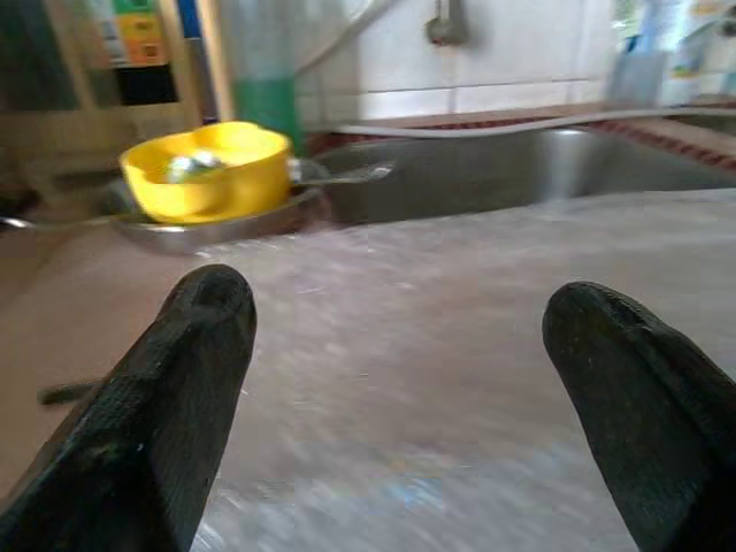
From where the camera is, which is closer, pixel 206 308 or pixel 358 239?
pixel 206 308

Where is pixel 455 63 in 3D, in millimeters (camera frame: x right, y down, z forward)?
(116, -293, 644)

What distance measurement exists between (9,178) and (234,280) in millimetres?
377

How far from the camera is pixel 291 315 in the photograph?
8.26 inches

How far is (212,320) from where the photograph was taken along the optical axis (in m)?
0.079

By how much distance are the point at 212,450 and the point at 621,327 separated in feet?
0.239

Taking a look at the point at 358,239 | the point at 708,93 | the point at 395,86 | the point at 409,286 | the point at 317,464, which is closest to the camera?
the point at 317,464

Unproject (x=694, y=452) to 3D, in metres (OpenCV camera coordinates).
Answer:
(0.043, 0.024, 0.061)

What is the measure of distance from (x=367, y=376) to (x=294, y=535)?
0.193 ft

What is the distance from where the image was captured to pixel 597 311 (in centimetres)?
8.8

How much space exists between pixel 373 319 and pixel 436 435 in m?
0.066

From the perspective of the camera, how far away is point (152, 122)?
1.426 ft

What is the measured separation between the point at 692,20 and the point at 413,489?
73.8cm

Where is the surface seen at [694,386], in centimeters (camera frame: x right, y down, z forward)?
(4.5, 1.6, 6.5)

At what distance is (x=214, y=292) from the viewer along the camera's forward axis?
0.291 ft

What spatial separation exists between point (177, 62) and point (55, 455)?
0.441 m

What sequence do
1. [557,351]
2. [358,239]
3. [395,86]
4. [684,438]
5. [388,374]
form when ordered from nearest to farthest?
1. [684,438]
2. [557,351]
3. [388,374]
4. [358,239]
5. [395,86]

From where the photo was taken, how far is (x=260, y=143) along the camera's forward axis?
35.3 cm

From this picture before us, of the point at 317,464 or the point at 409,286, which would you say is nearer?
the point at 317,464

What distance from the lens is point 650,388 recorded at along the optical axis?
7.0 centimetres

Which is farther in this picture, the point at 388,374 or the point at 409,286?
the point at 409,286

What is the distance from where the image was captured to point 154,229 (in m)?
0.279

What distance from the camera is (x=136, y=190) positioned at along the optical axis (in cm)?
28.5
